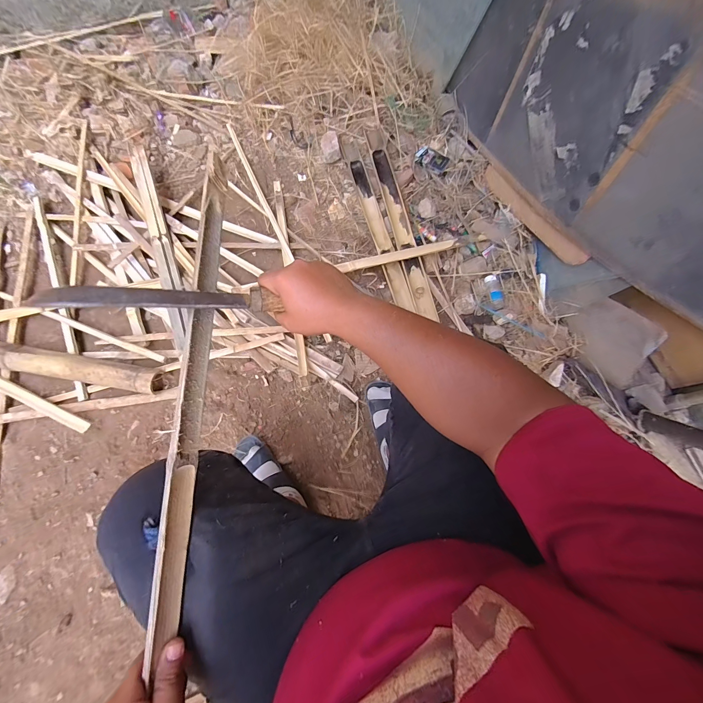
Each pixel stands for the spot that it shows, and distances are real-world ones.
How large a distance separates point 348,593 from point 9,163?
5.542ft

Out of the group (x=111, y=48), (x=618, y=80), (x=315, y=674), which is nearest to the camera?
(x=315, y=674)

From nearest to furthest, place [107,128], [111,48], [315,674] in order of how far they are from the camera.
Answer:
[315,674], [107,128], [111,48]

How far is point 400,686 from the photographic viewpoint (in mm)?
222

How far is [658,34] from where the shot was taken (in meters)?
0.535

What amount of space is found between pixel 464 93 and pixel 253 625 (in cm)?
146.2

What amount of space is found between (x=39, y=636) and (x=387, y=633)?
2.994 feet

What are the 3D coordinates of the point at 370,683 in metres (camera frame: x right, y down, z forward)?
(0.015, 0.254, 0.236)

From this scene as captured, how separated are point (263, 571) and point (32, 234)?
4.326 ft

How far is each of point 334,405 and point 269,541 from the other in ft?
1.432

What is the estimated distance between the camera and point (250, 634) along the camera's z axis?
337 mm

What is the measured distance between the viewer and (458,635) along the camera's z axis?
219mm

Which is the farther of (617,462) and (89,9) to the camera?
(89,9)

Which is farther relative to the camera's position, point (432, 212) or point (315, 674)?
point (432, 212)

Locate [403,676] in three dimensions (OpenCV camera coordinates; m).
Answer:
(0.039, 0.239, 0.227)

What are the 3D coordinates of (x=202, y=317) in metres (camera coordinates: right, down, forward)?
(-0.184, -0.042, 0.382)

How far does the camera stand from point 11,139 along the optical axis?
43.58 inches

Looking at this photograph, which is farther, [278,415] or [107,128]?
[107,128]

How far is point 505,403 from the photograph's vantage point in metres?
0.277

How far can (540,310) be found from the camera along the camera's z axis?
0.855 m

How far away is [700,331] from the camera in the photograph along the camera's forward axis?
25.91 inches

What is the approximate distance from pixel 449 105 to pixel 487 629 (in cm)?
139.8

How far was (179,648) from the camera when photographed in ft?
0.993
